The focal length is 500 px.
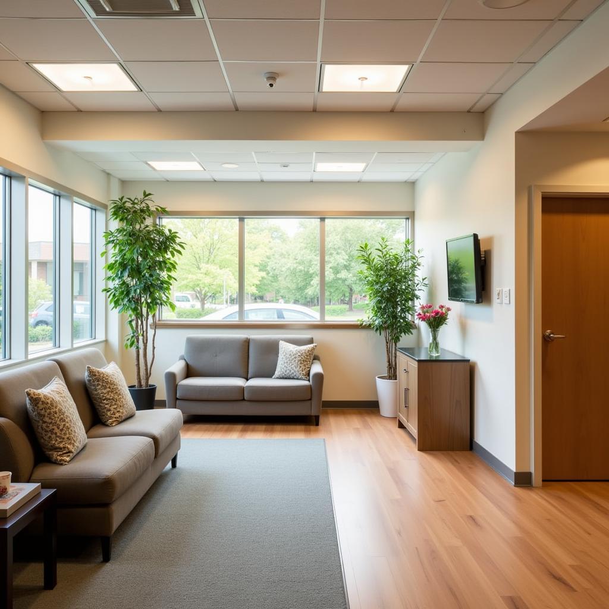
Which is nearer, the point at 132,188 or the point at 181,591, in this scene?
the point at 181,591

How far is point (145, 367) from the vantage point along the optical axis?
16.3ft

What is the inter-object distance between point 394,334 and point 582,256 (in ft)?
7.09

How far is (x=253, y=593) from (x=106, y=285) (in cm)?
402

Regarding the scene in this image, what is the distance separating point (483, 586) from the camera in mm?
2141

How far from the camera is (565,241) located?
341 cm

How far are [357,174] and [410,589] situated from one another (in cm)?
424

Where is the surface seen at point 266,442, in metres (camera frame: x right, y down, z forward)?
(-0.33, 1.21, 4.38)

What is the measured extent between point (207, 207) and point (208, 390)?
2173mm

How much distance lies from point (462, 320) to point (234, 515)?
2.54m

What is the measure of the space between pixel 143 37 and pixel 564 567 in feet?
11.2

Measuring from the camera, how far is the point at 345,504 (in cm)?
303

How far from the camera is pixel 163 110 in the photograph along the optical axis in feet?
12.6

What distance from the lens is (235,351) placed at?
5.48 m

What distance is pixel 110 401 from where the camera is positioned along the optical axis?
3217 mm

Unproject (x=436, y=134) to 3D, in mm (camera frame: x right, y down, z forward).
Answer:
(1018, -1317, 3863)

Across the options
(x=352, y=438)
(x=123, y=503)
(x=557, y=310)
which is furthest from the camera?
(x=352, y=438)

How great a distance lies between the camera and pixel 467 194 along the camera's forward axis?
4180 millimetres

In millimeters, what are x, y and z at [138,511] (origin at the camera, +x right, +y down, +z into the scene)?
(-972, 1209, 2924)

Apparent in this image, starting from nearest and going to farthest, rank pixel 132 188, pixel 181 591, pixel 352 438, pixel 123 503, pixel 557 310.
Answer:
pixel 181 591, pixel 123 503, pixel 557 310, pixel 352 438, pixel 132 188

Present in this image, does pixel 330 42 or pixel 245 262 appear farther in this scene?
pixel 245 262

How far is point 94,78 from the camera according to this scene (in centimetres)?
328

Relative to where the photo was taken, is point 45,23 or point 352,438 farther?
point 352,438
